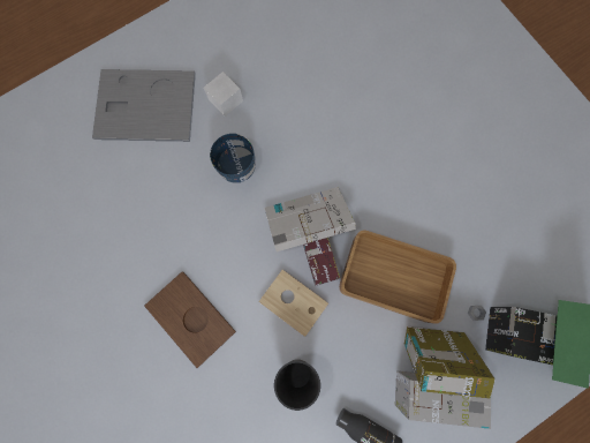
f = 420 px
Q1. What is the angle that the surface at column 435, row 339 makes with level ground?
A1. approx. 64°

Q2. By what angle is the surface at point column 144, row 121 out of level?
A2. approx. 0°

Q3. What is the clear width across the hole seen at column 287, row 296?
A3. approx. 25 mm

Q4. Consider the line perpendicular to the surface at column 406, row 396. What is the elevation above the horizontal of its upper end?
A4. approx. 2°

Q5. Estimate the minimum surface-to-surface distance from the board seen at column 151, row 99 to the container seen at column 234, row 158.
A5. approx. 68 mm

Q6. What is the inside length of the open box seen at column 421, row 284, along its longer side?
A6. approx. 174 mm

